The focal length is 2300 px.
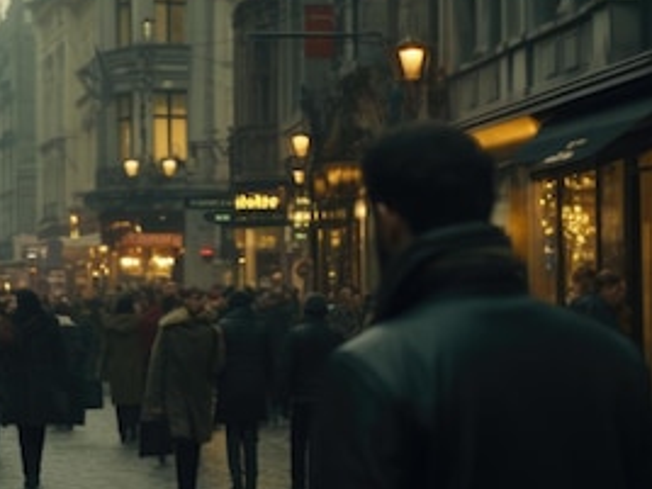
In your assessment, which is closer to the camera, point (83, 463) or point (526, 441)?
point (526, 441)

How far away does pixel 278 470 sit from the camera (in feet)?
75.8

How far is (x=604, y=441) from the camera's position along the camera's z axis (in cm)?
373

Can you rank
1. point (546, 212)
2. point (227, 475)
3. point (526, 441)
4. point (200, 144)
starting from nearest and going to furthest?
1. point (526, 441)
2. point (227, 475)
3. point (546, 212)
4. point (200, 144)

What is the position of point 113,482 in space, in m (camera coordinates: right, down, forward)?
(-1.99, 2.23, 21.42)

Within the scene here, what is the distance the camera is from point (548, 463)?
366cm

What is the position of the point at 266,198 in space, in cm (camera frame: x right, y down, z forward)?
(-121, -94, 4690)

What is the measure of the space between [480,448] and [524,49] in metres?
24.5

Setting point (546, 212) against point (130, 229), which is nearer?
point (546, 212)

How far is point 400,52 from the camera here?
26.8m

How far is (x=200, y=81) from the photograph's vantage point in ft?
259

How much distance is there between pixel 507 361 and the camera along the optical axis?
3.66m

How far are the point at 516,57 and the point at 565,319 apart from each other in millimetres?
24686

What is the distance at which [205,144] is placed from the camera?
250 ft

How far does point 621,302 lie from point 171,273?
6020cm

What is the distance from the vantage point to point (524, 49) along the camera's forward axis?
91.3 ft

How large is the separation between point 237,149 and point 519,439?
179ft

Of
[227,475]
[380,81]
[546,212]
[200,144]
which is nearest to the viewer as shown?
[227,475]

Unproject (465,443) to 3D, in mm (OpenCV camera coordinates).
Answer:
(217, 310, 3600)

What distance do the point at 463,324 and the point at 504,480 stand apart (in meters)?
0.25

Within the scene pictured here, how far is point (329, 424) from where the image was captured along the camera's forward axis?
3.62 meters

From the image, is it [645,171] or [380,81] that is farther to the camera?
[380,81]

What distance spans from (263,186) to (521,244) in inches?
763
